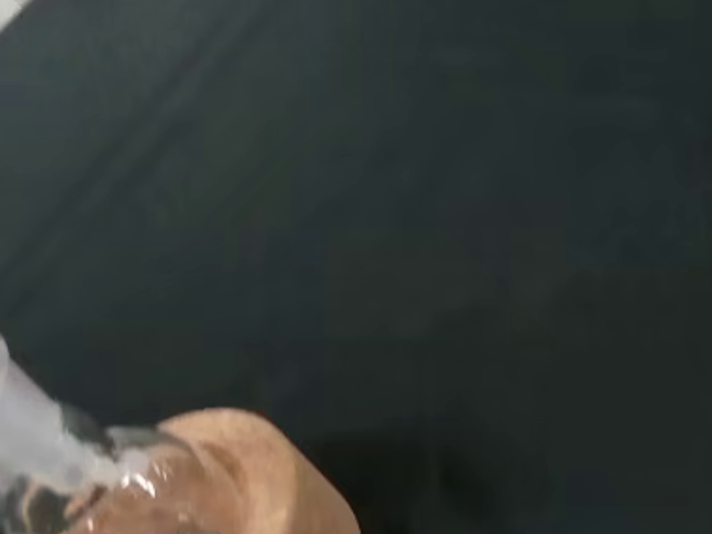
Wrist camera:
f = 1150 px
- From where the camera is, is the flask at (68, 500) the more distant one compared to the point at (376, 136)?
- no
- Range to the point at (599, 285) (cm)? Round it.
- 29 centimetres
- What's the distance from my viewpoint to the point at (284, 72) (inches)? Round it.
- 19 inches
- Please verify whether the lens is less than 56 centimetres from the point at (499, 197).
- yes
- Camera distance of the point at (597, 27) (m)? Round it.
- 0.38 metres
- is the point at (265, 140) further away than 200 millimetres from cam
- yes
